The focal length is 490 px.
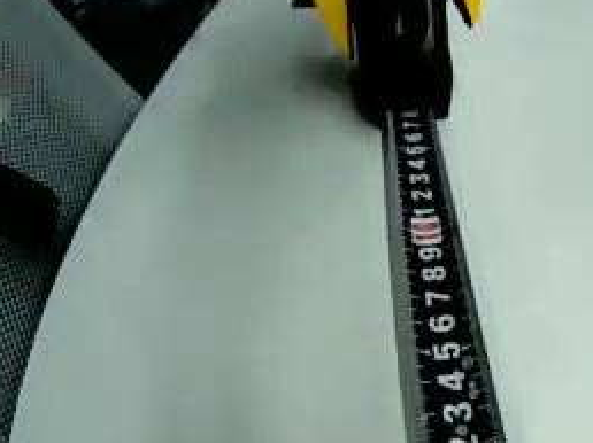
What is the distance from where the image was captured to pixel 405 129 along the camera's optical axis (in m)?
0.22

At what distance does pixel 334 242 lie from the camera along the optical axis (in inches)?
7.77

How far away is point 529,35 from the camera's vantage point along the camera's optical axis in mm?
272

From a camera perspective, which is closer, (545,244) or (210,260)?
(545,244)

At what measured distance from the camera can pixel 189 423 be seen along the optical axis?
0.533ft

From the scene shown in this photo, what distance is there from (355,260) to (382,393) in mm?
57

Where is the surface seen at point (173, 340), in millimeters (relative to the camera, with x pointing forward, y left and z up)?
(190, 52, -46)

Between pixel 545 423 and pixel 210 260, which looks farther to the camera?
pixel 210 260

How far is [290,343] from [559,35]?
253mm

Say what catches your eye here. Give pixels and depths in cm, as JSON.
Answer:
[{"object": "blade", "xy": [433, 308], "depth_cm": 15.1}]

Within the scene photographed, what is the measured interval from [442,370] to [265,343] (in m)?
0.07

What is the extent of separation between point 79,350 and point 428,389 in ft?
0.52

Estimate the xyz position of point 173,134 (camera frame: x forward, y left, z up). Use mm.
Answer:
(305, 82, 54)

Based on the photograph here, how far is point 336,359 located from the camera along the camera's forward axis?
161 mm

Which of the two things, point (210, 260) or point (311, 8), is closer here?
point (210, 260)

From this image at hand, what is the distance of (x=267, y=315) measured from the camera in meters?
0.18

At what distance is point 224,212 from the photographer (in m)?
0.23

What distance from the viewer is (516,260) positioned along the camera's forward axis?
163 mm
